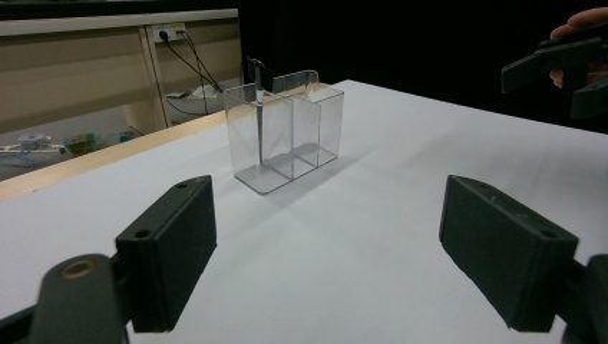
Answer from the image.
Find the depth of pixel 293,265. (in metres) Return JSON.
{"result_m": 0.25}

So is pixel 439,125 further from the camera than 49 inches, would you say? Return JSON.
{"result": false}

